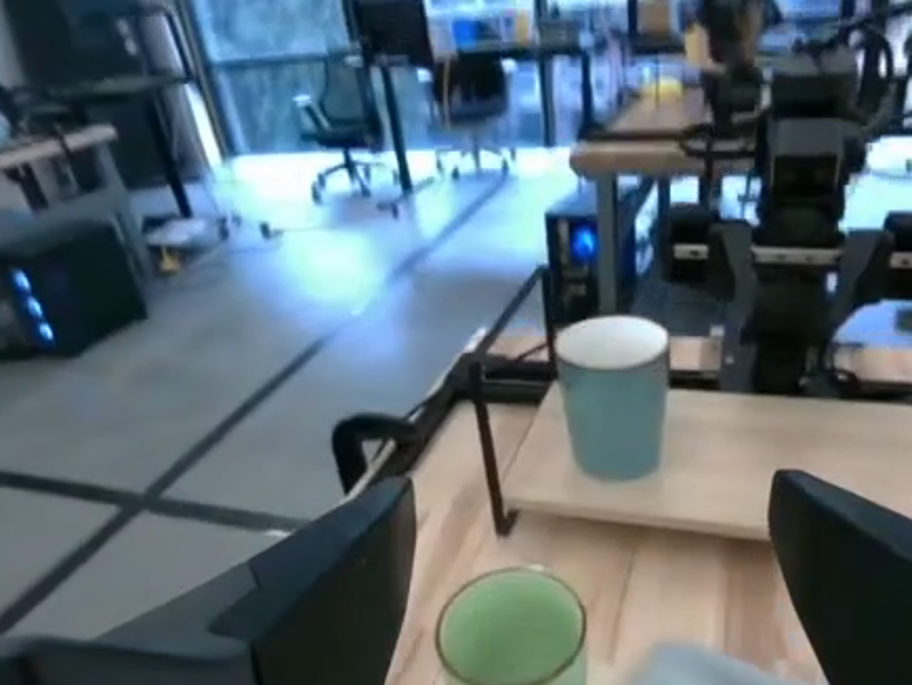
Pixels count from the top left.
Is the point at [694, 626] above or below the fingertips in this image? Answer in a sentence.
The point at [694, 626] appears below the fingertips in the image.

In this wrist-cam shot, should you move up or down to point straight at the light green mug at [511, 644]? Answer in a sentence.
From the wrist cam's viewpoint, getting the tool on the light green mug at [511, 644] means going down.

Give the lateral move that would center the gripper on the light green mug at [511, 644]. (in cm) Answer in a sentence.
In the left-right direction, the light green mug at [511, 644] is displaced from the claw by 2.0 cm to the left.

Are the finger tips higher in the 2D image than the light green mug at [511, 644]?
Yes.

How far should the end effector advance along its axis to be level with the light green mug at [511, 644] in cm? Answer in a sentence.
The remaining forward travel before the fingers are even with the light green mug at [511, 644] is 24.4 cm.

